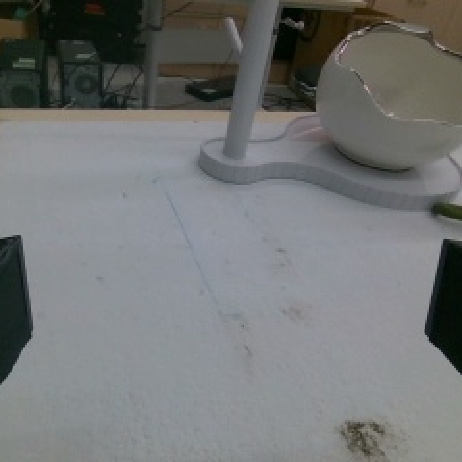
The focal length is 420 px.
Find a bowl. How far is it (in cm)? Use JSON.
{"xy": [403, 93], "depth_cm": 40.3}
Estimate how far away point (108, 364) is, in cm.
19.8
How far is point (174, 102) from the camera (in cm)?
222.8
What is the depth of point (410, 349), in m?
0.23
